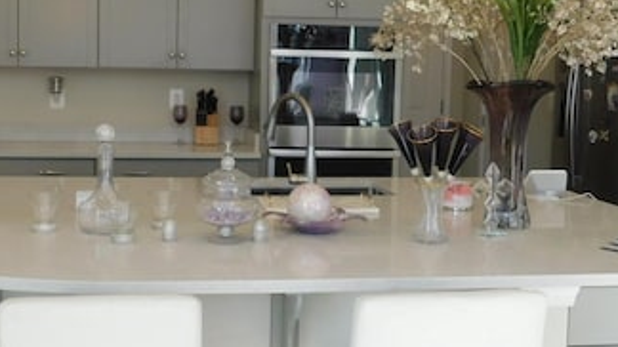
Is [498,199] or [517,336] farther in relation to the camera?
[498,199]

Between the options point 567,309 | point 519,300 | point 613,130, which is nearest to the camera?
point 519,300

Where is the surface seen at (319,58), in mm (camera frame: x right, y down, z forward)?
(55, -628, 4667)

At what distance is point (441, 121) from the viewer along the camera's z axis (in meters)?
2.83

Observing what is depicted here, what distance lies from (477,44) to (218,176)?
2.77 ft

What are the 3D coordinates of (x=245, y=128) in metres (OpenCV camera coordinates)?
(-0.38, -0.27, 5.07)

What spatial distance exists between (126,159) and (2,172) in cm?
64

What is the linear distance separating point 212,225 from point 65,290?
1.89ft

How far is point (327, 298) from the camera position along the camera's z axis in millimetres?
2273

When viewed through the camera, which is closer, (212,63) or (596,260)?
(596,260)

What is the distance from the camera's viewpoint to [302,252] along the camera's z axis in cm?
207

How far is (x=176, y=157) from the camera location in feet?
14.7

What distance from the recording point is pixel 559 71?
506 centimetres

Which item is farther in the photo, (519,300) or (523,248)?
(523,248)

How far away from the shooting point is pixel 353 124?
4.75 meters

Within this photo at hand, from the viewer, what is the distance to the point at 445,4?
2.38 meters

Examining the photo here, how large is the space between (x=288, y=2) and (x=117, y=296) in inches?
128

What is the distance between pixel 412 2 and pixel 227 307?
3.08ft

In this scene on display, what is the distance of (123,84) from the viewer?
16.6ft

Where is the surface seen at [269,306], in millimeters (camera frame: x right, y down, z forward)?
(-102, 338, 2223)

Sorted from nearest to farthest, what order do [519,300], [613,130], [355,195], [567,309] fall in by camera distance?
[519,300] → [567,309] → [355,195] → [613,130]

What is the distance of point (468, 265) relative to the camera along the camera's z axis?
1995mm

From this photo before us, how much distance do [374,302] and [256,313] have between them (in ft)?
2.13
